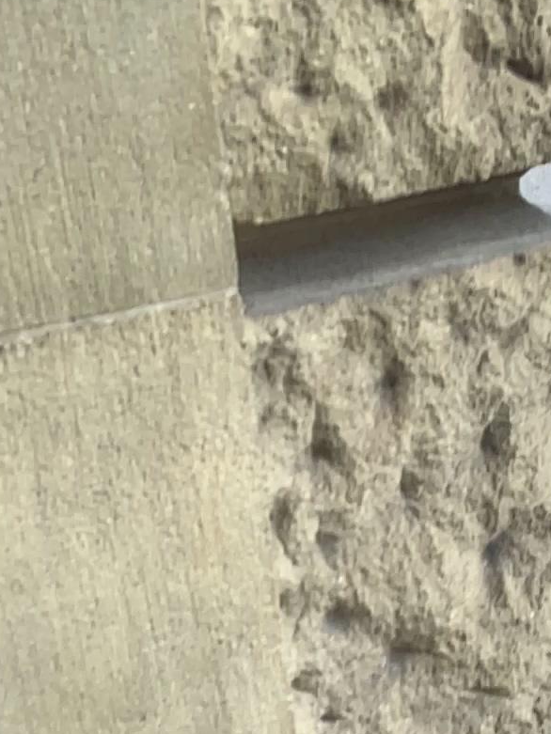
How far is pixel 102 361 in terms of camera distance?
1.00 metres

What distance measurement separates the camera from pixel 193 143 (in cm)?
99

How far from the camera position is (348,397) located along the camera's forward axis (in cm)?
116

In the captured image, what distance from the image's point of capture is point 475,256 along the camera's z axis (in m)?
1.20

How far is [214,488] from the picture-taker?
1058 millimetres

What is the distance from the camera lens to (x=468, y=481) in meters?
1.22

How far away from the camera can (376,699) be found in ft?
4.05

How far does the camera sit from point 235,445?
3.50ft
